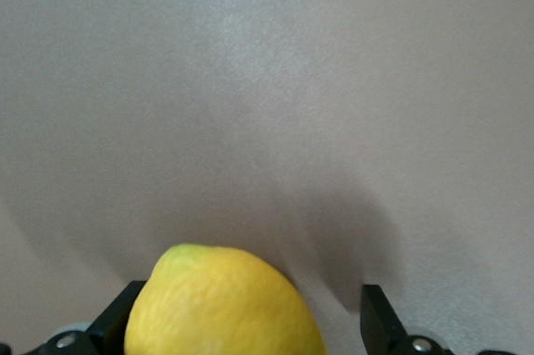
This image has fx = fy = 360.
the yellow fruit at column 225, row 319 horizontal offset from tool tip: Left 0.7 centimeters
